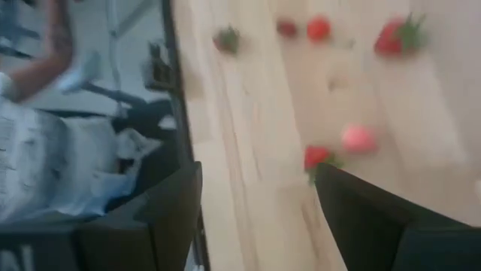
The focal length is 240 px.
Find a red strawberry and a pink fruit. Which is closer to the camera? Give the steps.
Red strawberry: pixel (286, 25), depth ≈ 29.1 cm
Pink fruit: pixel (359, 143), depth ≈ 22.8 cm
Comparison: 22.8 < 29.1
Closer to the camera: pink fruit
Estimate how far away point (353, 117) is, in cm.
25.8
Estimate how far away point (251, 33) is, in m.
0.343
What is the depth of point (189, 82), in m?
0.416
